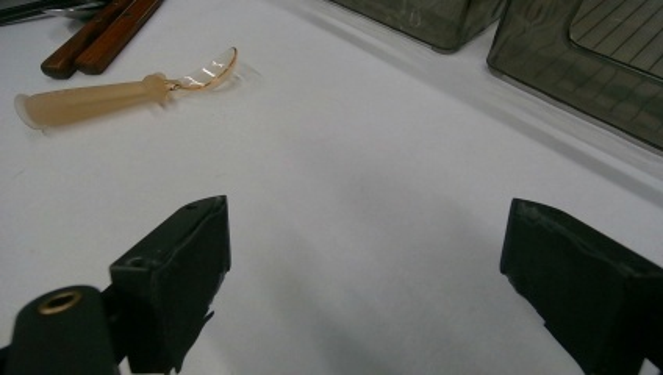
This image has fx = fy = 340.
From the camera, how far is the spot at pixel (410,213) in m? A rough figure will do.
0.15 meters.

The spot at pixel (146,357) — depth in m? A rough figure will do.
0.06 meters.

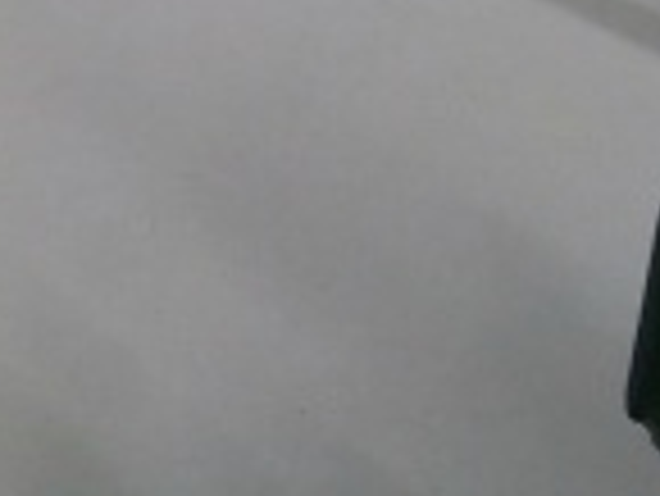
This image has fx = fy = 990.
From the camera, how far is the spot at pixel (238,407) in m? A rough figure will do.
0.14 meters.

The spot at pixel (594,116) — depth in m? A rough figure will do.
0.17 meters.

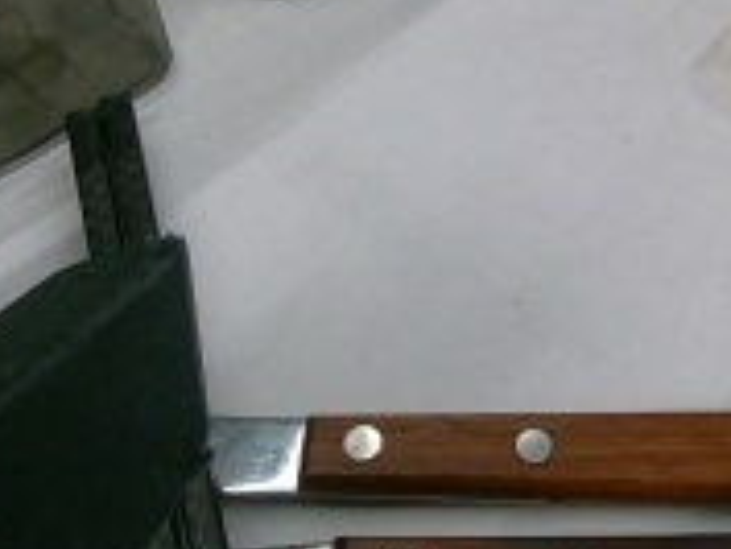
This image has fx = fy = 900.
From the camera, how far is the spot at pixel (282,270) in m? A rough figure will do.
0.18 meters.

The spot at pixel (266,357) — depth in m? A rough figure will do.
0.17 meters.

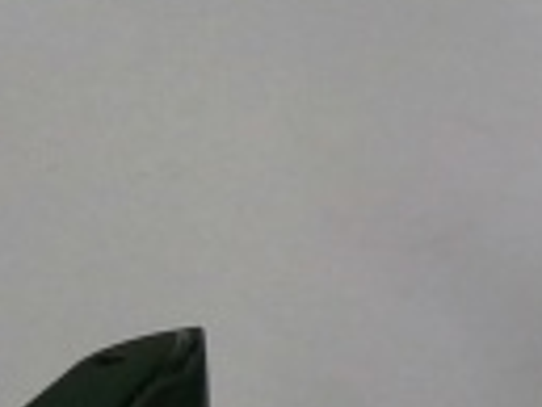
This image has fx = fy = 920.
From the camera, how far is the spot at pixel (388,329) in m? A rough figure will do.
0.16 meters.

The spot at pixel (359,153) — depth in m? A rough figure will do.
0.20 meters.

